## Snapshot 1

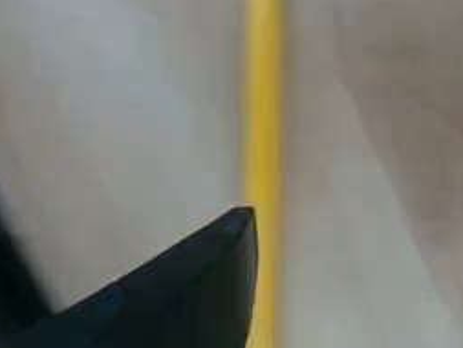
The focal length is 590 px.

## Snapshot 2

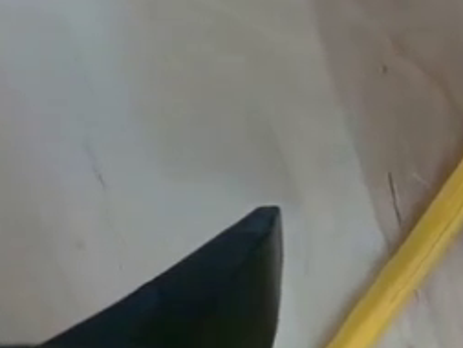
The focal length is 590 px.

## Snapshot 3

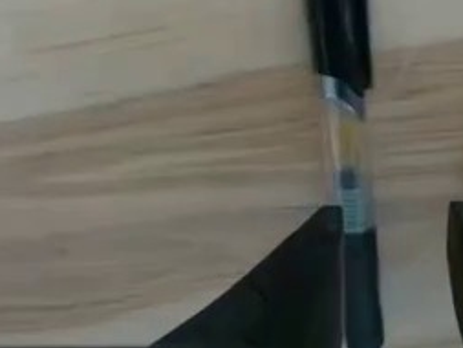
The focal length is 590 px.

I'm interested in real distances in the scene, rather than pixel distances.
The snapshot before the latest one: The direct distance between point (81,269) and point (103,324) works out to 7.1 centimeters.
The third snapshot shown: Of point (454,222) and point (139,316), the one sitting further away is point (139,316).
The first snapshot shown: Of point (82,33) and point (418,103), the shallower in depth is point (418,103).
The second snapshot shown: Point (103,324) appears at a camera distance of 6.8 centimeters.
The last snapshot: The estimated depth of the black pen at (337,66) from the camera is 13.6 centimeters.
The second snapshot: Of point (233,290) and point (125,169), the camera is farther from point (125,169).
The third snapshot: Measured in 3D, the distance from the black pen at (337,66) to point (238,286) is 7.6 centimeters.
